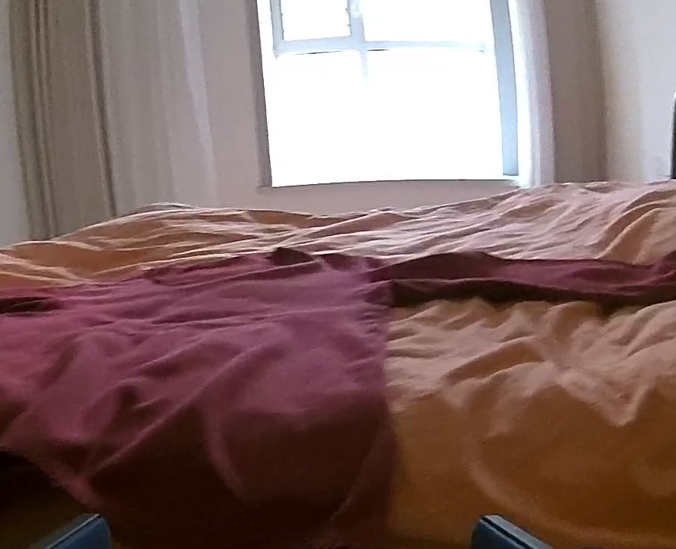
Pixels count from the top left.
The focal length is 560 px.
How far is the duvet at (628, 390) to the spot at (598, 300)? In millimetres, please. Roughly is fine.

226

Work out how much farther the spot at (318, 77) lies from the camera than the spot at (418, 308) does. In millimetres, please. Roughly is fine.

3046

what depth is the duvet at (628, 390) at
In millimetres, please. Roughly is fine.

321

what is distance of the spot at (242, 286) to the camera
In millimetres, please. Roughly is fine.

607

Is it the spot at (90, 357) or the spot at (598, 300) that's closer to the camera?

spot at (90, 357)

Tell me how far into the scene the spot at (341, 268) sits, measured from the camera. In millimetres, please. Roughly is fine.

675

